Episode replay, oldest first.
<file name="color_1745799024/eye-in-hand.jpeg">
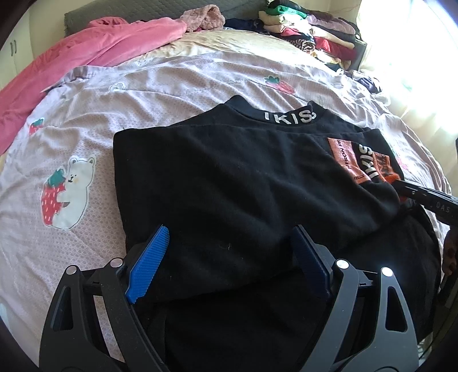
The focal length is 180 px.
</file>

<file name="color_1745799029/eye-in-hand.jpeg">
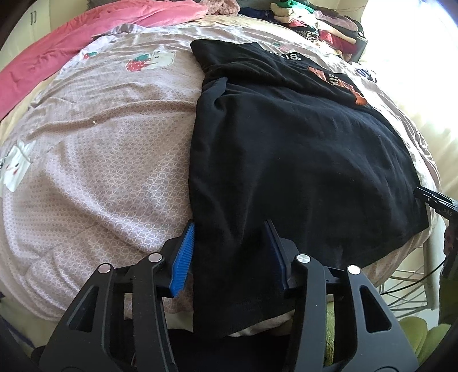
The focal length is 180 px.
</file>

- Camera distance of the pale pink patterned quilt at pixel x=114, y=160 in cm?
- approx. 11.9 cm
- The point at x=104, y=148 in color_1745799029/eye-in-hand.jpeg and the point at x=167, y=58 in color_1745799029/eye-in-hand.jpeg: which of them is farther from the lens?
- the point at x=167, y=58 in color_1745799029/eye-in-hand.jpeg
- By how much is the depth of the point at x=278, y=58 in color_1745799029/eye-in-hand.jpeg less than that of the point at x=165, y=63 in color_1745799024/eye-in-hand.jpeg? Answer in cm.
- 5.5 cm
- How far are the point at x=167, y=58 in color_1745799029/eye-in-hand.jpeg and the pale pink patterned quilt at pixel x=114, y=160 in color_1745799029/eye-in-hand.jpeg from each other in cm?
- approx. 23.7 cm
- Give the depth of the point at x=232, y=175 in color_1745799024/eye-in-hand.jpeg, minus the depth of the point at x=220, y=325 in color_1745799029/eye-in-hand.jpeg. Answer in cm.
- 4.4 cm
